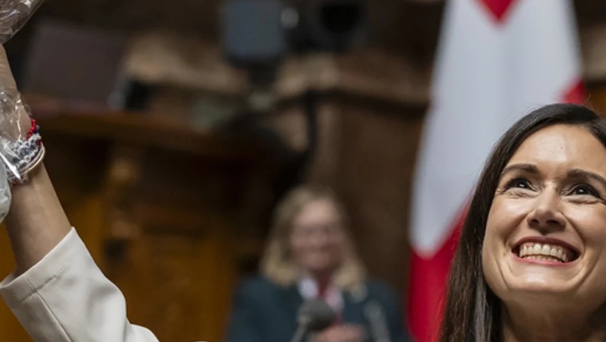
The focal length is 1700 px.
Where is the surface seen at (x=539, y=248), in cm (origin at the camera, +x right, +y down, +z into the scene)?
(29, 9, 204)

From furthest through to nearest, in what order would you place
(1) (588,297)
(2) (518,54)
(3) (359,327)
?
(2) (518,54) > (3) (359,327) > (1) (588,297)

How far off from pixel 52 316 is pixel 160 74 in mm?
4500

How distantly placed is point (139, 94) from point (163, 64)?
1.01ft

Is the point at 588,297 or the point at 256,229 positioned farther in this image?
the point at 256,229

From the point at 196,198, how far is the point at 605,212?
419 centimetres

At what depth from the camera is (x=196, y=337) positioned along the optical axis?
6173 millimetres

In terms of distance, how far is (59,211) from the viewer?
1941mm

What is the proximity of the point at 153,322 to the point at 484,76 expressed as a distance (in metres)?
1.42

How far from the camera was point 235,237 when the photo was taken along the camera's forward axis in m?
6.37

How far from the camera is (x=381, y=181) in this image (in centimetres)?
646

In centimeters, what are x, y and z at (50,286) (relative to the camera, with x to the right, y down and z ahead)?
(-28, 13, 190)

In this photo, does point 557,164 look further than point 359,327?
No

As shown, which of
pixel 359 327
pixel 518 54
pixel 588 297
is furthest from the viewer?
pixel 518 54

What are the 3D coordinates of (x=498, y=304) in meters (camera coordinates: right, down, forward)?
(0.25, 0.17, 2.17)

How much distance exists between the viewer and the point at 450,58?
18.9 ft

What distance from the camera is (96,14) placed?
254 inches

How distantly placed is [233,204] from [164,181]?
1.27 ft

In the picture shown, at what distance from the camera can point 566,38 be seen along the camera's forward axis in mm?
5571

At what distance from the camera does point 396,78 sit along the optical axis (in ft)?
21.5

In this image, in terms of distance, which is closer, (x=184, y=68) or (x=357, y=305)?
(x=357, y=305)

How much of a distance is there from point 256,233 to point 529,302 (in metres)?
4.34

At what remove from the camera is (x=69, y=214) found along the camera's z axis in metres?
5.70
